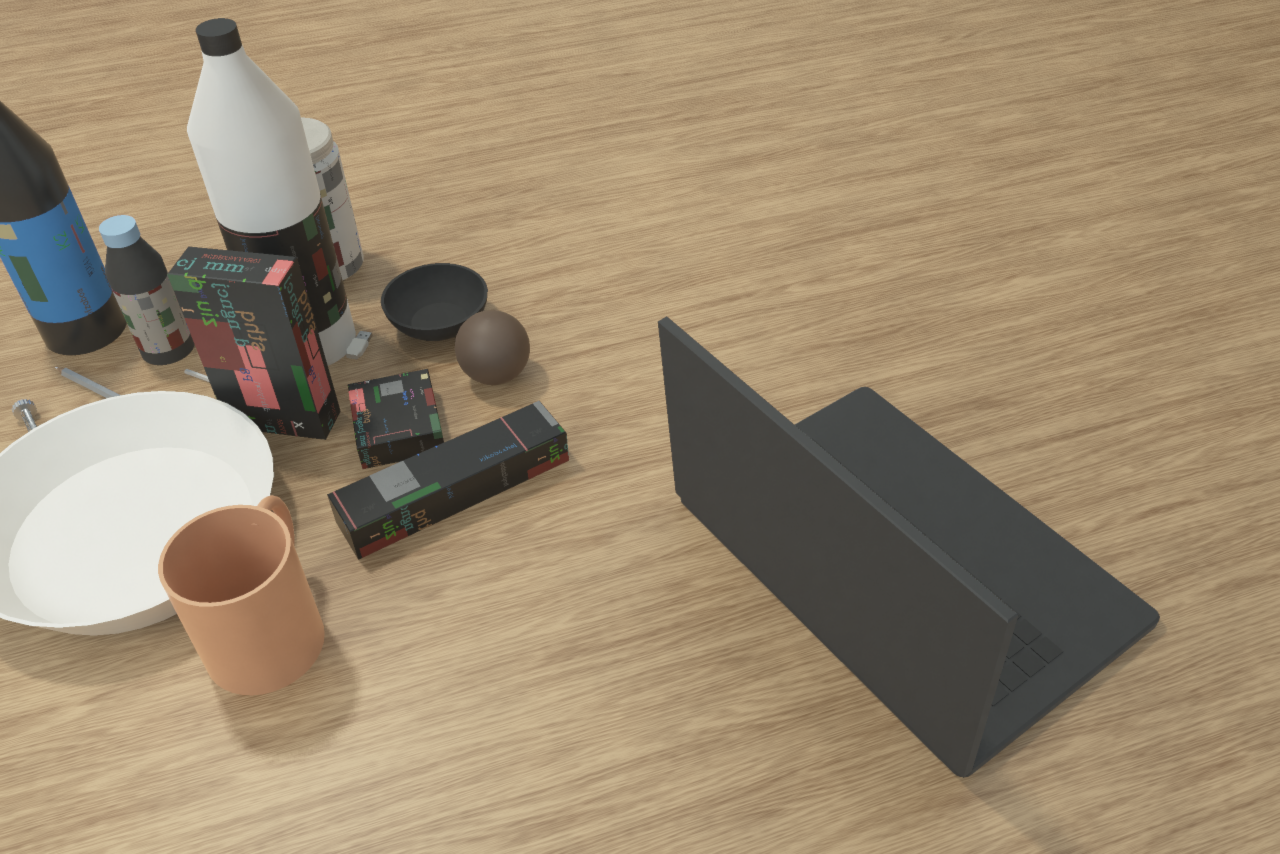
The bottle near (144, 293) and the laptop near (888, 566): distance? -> 0.693 meters
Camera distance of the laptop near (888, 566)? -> 0.677 meters
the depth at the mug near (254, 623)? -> 0.749 meters
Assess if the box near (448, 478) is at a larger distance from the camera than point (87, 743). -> Yes
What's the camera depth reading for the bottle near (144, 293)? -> 0.993 meters
